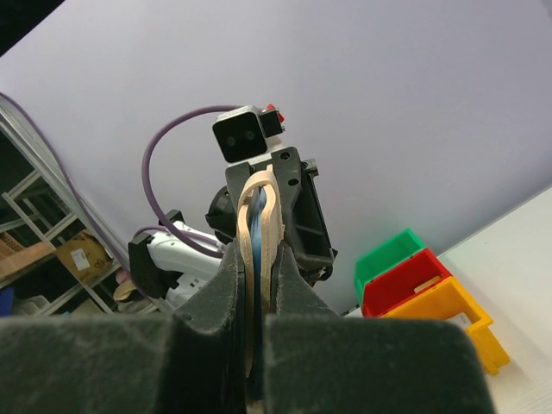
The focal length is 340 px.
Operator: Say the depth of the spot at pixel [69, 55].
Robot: 71.5 cm
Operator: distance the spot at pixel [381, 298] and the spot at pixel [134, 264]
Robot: 46.2 cm
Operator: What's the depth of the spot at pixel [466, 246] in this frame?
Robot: 70.7 cm
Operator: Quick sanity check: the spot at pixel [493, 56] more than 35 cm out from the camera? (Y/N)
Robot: Y
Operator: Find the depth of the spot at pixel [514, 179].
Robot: 75.3 cm
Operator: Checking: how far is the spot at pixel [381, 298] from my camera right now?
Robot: 67.0 cm
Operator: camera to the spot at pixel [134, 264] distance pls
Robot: 51.5 cm
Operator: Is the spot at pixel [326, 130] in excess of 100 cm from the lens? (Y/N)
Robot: N
